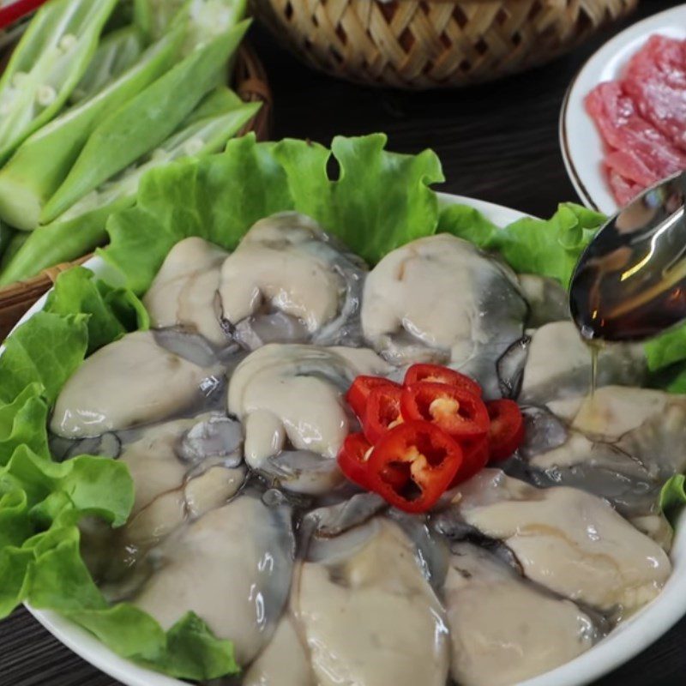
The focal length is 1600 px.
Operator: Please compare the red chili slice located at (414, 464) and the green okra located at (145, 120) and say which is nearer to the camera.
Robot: The closer one is the red chili slice.
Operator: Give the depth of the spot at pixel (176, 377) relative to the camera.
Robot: Close to 43.5 cm.
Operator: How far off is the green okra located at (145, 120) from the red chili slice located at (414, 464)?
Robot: About 21.0 cm, straight-line.
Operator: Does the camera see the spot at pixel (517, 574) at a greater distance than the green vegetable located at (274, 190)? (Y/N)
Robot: N
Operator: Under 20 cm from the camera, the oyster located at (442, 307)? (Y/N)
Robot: N
